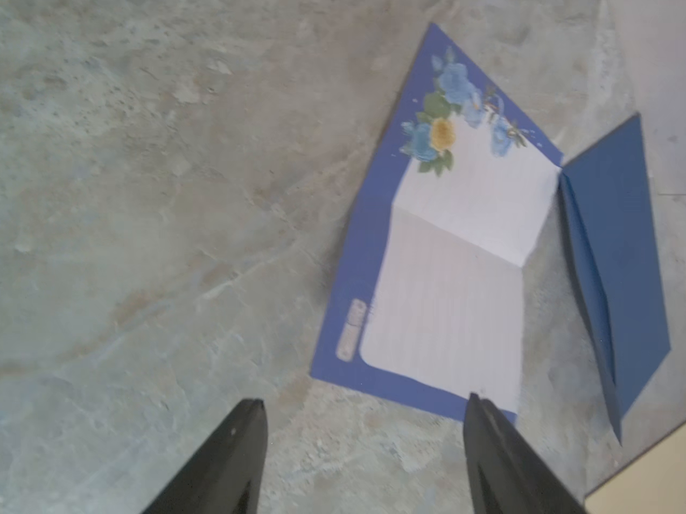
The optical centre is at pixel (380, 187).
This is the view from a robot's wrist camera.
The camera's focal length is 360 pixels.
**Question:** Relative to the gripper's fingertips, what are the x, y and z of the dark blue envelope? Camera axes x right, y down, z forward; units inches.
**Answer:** (7.5, -0.5, 7.1)

